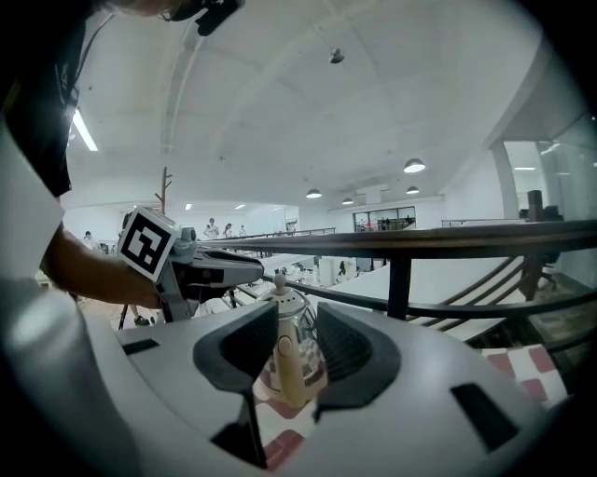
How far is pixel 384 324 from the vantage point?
65mm

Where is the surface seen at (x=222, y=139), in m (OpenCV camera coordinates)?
(-1.866, -2.335, 2.766)

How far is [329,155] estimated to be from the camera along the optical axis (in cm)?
400.1

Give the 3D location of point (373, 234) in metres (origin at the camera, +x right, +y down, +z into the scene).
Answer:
(0.219, -0.004, 0.389)

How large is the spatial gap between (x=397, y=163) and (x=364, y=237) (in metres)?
5.250

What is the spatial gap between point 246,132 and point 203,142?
1087 mm

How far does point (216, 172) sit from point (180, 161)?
1075 mm

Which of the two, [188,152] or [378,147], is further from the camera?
[378,147]

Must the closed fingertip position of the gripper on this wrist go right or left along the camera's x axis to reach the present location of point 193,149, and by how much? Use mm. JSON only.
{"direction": "left", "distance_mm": 2667}

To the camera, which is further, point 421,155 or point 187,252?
point 421,155

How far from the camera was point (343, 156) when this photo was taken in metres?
4.060

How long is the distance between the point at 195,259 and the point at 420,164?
3.878 meters

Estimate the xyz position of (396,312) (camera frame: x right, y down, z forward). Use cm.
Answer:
(29.9, 23.7, 35.0)

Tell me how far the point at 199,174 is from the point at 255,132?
203.8cm

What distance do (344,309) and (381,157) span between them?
16.952 feet

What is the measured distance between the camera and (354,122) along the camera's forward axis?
2.680m

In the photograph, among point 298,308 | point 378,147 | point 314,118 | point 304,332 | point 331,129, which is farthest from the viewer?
point 378,147

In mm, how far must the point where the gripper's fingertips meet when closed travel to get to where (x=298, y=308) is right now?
123

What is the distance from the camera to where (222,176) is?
12.299 ft

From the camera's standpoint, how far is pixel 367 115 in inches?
94.53

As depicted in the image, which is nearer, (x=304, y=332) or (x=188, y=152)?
(x=304, y=332)

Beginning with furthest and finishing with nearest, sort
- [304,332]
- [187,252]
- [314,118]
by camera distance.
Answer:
[314,118], [304,332], [187,252]

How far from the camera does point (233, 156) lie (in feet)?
11.101

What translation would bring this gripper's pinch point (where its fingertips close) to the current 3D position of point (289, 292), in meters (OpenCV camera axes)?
(-0.010, 0.045, 0.128)

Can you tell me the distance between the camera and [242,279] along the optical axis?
19.5cm

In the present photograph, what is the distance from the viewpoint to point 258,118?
2.481m

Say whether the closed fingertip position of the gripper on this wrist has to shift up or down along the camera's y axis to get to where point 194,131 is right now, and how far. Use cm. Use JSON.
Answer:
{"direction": "up", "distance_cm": 237.3}
